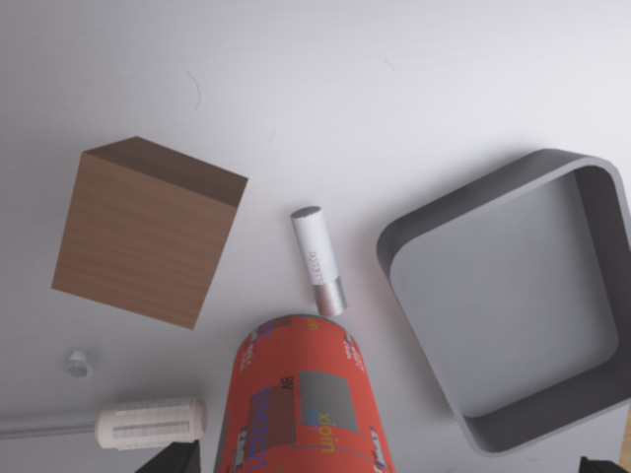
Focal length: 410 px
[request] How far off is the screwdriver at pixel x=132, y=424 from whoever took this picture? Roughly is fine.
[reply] 19 cm
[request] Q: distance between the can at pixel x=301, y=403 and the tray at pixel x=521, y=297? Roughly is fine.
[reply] 13 cm
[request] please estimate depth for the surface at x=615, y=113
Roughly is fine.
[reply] 18 cm
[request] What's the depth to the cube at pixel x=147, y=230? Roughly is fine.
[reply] 13 cm
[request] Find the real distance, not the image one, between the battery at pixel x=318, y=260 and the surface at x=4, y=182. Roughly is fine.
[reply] 14 cm
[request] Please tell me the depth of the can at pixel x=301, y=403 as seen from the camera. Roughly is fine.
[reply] 14 cm
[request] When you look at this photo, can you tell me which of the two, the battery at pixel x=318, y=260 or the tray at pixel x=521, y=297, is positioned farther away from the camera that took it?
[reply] The tray
